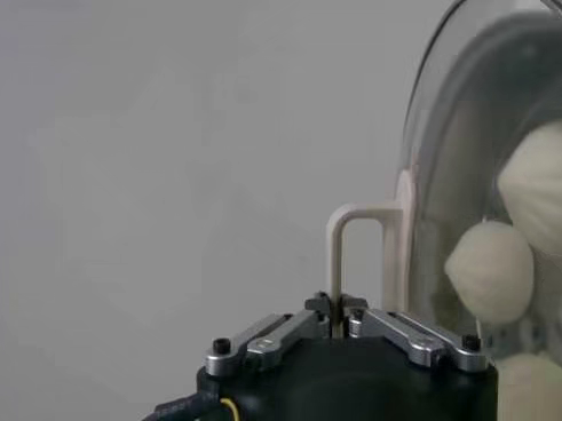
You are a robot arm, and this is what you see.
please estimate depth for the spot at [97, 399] 60 cm
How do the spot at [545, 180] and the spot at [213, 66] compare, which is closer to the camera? the spot at [545, 180]
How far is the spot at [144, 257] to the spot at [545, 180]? 50 cm
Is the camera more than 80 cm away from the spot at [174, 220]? nope
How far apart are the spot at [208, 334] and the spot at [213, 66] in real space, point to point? 37 cm
